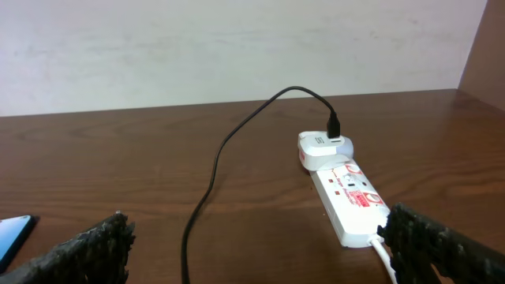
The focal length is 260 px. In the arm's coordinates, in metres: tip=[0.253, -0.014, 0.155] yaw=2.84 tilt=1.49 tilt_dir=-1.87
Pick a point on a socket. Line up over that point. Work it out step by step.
Socket: at (352, 200)
Where the gripper would land: below the picture
Gap right in the picture: about 0.111 m
Gap up in the picture: about 0.158 m
Picture right, in the arm's axes = (cos(yaw), sin(yaw)) = (cos(2.84), sin(2.84)) = (-0.955, 0.297)
Picture up, in the arm's axes = (-sin(yaw), cos(yaw)) = (-0.297, -0.955)
Move = gap right * picture right + gap up * picture up = 0.111 * (-0.955, 0.297) + 0.158 * (-0.297, -0.955) = (-0.153, -0.118) m
Goal = tip + move = (0.253, -0.014) + (-0.153, -0.118) = (0.100, -0.132) m
Length of the move = sqrt((-0.153)^2 + (-0.118)^2) = 0.193 m
Lined up already (within 0.02 m)? 0.193 >= 0.02, so no
